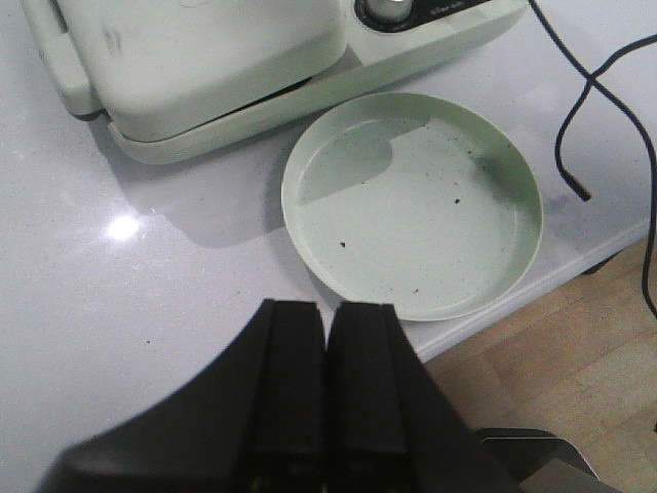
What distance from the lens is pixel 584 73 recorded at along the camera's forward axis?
446 mm

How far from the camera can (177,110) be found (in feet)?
1.00

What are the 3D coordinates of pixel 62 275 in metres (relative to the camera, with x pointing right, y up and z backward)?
(-0.178, -0.035, -0.337)

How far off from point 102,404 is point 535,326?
99.2 centimetres

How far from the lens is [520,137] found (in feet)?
1.34

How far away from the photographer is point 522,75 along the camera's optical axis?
0.44 metres

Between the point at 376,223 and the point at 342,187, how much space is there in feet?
0.12

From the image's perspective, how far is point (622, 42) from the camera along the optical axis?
0.47 meters

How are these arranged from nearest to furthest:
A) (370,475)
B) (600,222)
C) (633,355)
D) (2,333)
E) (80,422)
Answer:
(370,475) < (80,422) < (2,333) < (600,222) < (633,355)

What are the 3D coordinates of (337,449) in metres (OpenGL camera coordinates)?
(0.001, -0.032, -0.072)

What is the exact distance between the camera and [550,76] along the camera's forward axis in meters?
0.44

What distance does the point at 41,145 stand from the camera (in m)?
0.38

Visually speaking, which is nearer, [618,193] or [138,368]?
[138,368]

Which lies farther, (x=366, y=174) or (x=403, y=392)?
(x=366, y=174)

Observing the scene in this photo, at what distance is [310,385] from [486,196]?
1.050 ft

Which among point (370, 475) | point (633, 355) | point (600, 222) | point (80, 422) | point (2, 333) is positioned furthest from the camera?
point (633, 355)

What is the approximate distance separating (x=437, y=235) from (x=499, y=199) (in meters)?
0.06

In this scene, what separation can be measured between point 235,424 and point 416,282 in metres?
0.28

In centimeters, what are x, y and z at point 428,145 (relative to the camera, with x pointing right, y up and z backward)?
(7.8, 6.1, -39.4)

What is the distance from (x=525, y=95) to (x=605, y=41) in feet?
0.36

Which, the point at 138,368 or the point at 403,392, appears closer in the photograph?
the point at 403,392

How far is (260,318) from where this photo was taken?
10.3 cm

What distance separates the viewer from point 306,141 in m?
0.37
